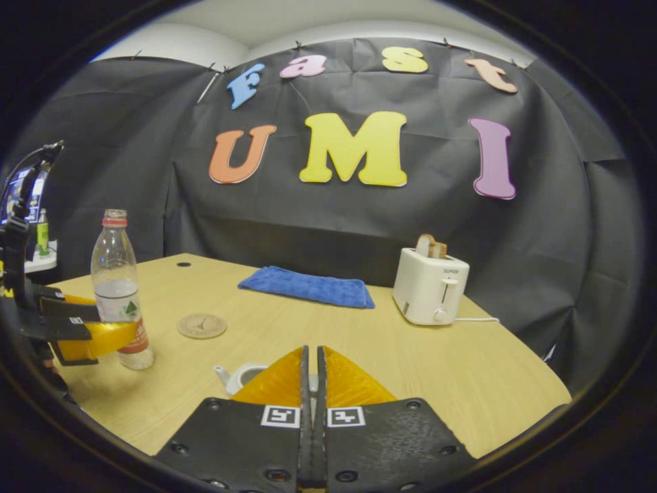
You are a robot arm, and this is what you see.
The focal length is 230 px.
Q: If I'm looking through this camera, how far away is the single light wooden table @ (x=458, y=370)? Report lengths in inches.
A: Somewhere near 10.6 inches.
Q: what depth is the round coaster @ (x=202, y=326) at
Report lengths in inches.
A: The depth is 13.0 inches.
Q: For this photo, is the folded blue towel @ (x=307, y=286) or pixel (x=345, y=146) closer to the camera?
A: The folded blue towel @ (x=307, y=286) sits closer.
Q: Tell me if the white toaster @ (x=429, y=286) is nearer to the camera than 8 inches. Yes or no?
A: no
